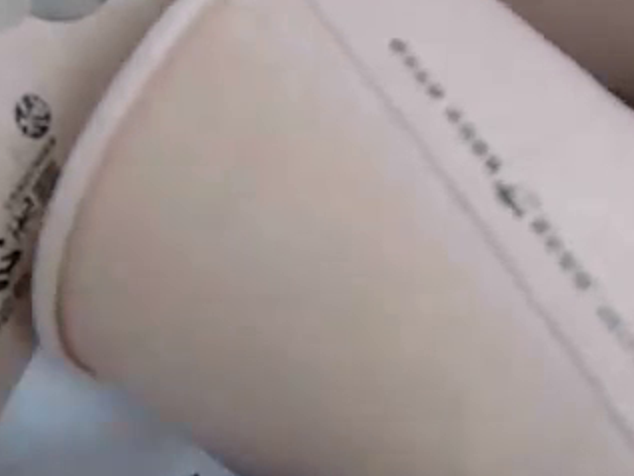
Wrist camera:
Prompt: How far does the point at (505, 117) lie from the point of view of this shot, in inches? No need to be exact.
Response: approx. 4 in

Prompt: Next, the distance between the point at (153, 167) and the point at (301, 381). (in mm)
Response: approx. 29 mm

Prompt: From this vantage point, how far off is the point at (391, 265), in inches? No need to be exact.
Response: approx. 4 in

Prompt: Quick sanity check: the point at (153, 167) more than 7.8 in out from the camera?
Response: no

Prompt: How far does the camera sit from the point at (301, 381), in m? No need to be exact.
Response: approx. 0.10 m

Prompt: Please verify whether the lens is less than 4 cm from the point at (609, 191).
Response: no

